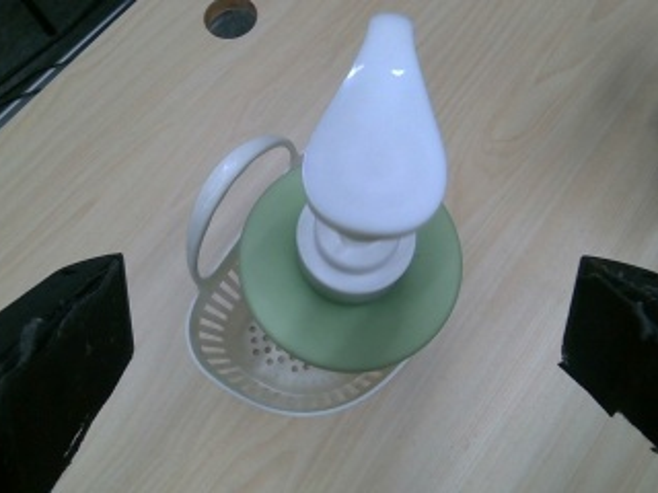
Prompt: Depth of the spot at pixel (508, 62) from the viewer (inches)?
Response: The depth is 15.6 inches.

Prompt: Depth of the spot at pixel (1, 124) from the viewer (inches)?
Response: The depth is 42.5 inches.

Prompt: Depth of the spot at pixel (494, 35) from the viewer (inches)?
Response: The depth is 15.9 inches.

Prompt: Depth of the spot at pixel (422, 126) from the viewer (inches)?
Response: The depth is 3.5 inches.

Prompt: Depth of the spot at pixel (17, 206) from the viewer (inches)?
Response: The depth is 14.0 inches.

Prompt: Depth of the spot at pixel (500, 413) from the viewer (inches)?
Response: The depth is 12.5 inches.

